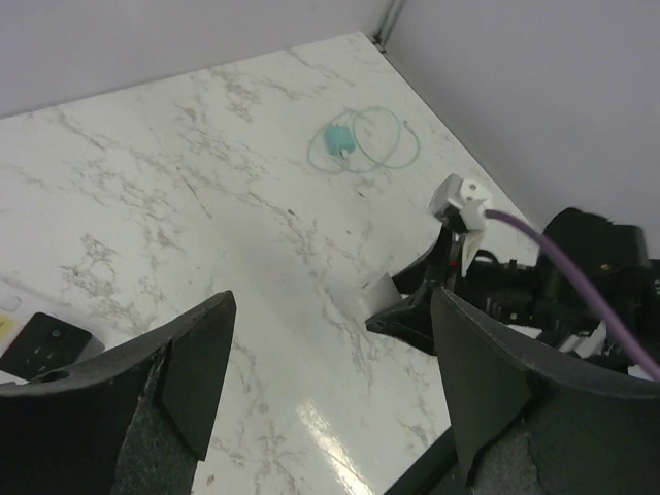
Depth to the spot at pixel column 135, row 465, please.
Looks like 77 mm.
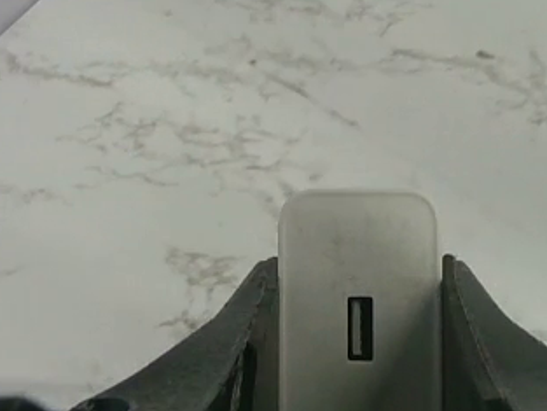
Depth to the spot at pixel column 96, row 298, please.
Looks like 472 mm.
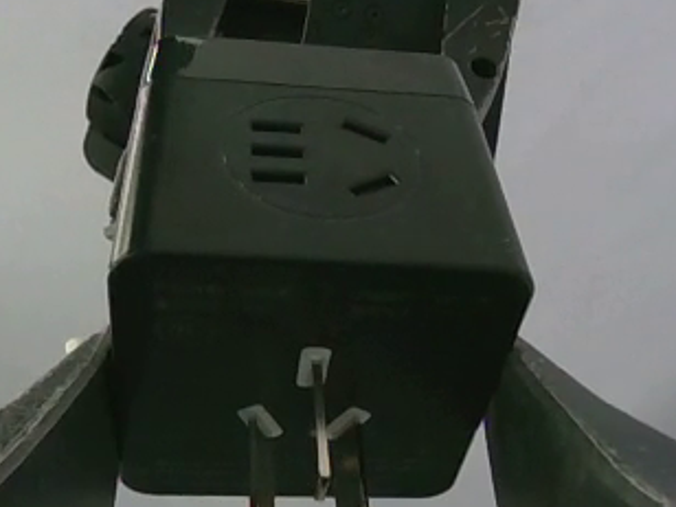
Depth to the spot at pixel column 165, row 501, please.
Looks like 819 mm.
